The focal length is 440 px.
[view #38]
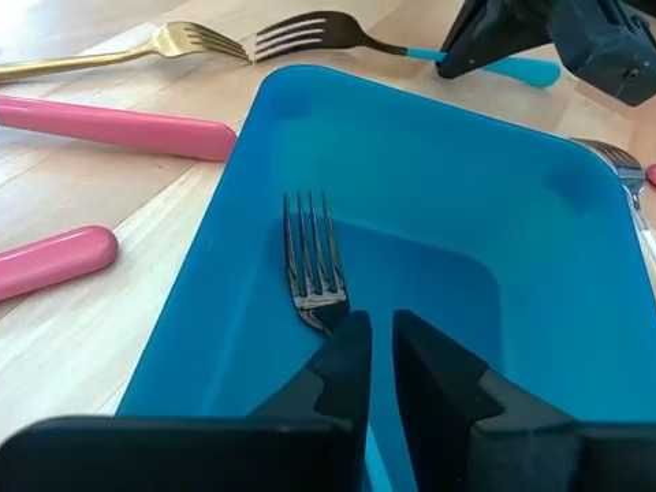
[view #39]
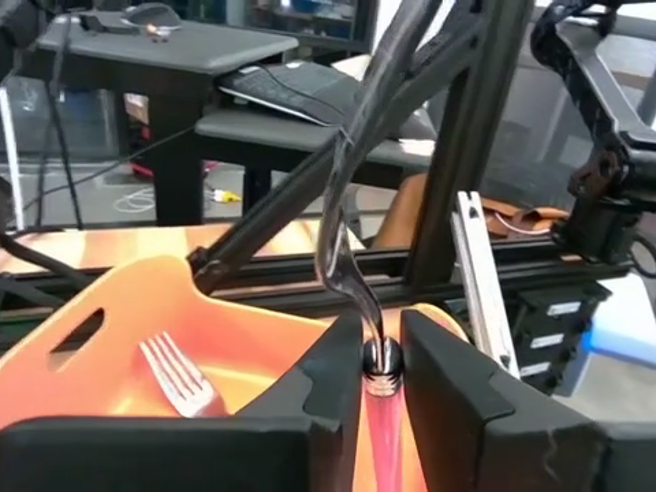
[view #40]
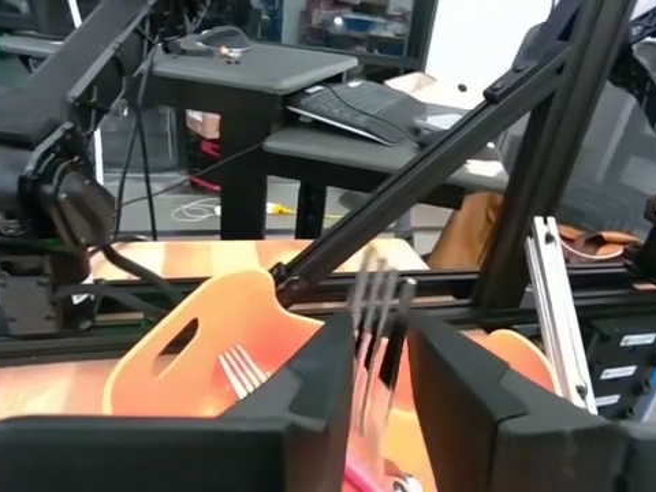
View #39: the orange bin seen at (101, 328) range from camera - 0.250 metres
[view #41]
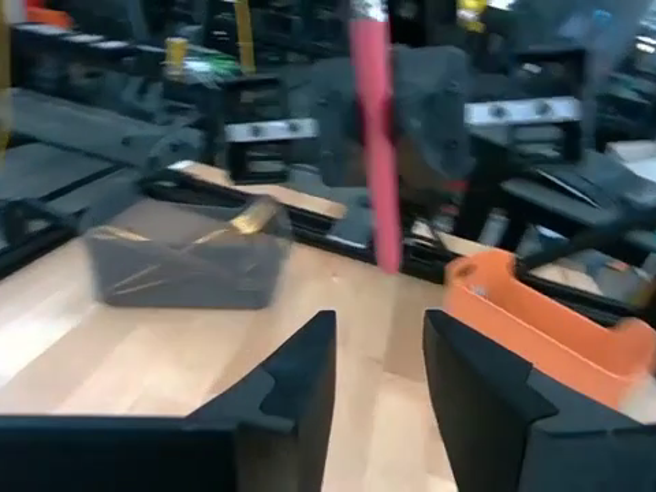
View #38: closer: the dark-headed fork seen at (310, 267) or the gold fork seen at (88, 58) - the dark-headed fork
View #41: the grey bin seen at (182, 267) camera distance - 0.434 metres
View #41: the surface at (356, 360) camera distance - 0.440 metres
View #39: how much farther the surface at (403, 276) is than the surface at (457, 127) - 0.080 metres
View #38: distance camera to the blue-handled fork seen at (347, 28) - 0.279 metres
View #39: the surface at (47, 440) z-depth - 0.035 metres
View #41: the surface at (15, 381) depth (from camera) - 0.340 metres
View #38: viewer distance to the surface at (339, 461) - 0.038 metres
